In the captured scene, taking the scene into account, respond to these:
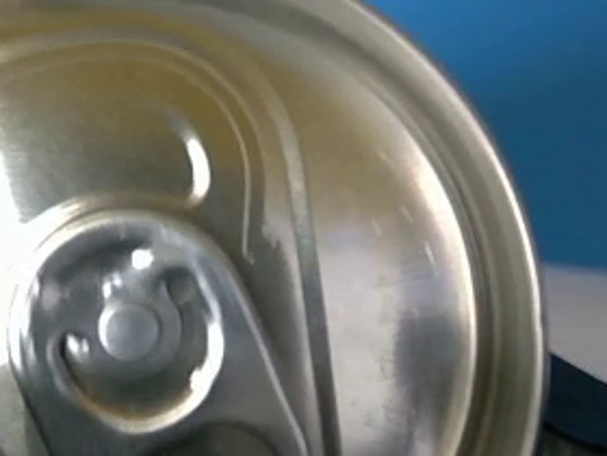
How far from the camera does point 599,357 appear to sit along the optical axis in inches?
9.75

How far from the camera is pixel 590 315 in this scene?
24.8 centimetres

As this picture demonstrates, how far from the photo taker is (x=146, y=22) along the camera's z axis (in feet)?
0.273

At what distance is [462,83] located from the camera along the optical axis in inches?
9.82

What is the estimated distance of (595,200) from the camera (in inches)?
9.57

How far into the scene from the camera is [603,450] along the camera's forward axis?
1.34 inches

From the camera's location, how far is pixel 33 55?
79 millimetres

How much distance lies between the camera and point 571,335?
0.815 feet

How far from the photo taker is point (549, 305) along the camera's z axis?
24.9 centimetres
